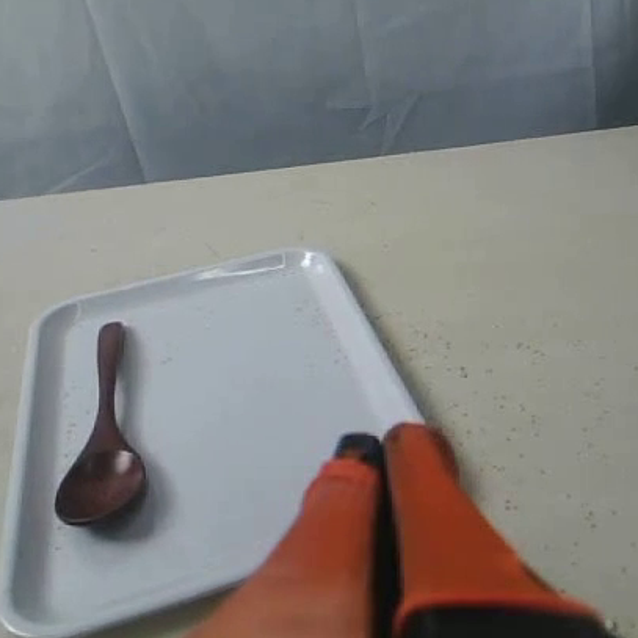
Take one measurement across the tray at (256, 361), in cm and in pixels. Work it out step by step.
True span ≈ 19.7 cm
Edge pixels: (9, 490), (389, 364)
Apparent span = √((389 − 9)² + (490 − 364)²) = 400 px
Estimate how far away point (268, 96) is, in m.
0.78
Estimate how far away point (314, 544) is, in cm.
8.4
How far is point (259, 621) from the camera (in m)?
0.07
